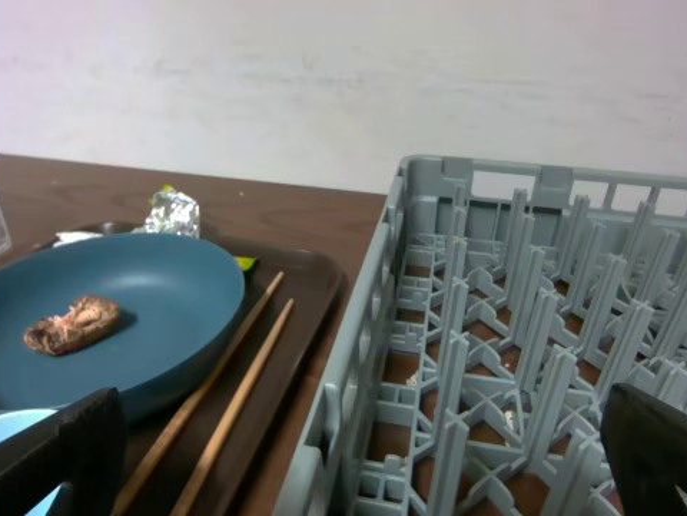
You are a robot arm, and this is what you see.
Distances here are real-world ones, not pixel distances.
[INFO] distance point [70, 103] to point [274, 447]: 0.623 m
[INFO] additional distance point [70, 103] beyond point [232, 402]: 0.371 m
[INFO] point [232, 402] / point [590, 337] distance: 0.259 m
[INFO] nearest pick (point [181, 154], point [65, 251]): Point [65, 251]
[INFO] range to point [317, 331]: 0.369 m
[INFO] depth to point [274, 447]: 0.282 m
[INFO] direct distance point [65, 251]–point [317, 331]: 0.221 m
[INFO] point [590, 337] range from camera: 0.335 m
